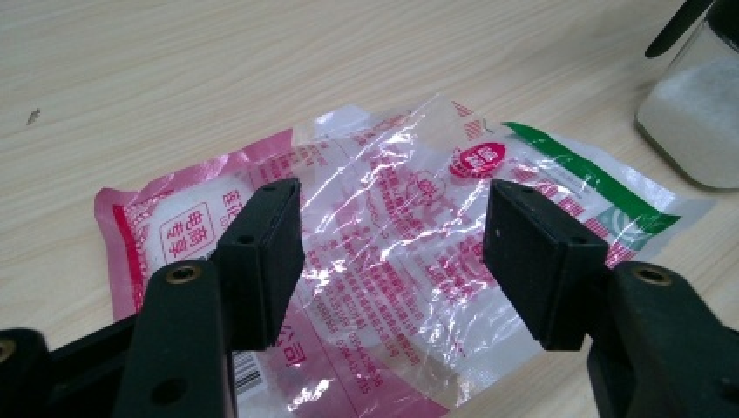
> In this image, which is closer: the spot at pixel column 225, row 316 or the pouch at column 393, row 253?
The spot at pixel column 225, row 316
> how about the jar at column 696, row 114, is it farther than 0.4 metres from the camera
No
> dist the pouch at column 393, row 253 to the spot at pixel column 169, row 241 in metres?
0.098 metres
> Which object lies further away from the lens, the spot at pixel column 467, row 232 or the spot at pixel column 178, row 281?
The spot at pixel column 467, row 232
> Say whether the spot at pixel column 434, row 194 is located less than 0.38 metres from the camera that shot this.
Yes
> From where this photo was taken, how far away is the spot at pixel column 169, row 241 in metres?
0.166 metres
